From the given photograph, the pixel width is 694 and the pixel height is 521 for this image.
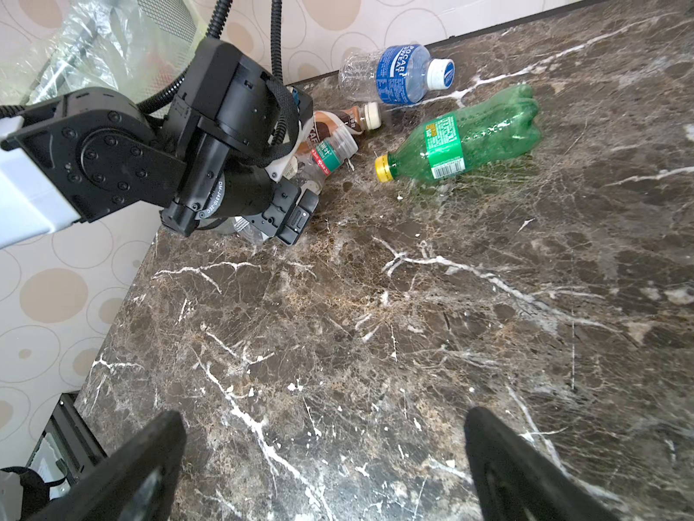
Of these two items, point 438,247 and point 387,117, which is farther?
point 387,117

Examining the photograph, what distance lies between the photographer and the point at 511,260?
0.288 meters

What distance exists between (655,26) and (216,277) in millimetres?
601

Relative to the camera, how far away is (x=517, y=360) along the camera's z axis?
257 mm

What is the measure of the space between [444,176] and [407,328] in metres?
0.159

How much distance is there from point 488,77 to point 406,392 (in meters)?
0.363

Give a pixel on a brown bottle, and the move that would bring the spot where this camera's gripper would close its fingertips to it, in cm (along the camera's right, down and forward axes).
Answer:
(351, 117), offset (1.4, -23.7, 31.6)

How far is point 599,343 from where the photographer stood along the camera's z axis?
239 mm

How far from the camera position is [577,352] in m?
0.243

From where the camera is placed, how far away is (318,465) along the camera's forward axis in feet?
0.972

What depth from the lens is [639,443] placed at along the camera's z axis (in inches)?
8.35

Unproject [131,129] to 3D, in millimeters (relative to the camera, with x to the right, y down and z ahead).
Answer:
(-138, -78, 175)

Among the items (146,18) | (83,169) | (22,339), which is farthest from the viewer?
(22,339)

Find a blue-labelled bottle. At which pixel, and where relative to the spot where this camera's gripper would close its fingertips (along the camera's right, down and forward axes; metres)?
(399,74), offset (0.074, -0.269, 0.277)

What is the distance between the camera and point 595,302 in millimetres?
250

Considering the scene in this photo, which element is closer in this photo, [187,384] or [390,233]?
[390,233]

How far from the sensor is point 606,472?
0.699 ft

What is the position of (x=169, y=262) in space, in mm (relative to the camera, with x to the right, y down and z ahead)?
(-362, 4, 566)

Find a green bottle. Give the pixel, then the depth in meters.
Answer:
[471, 130], 0.293 meters

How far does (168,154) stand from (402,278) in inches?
9.68
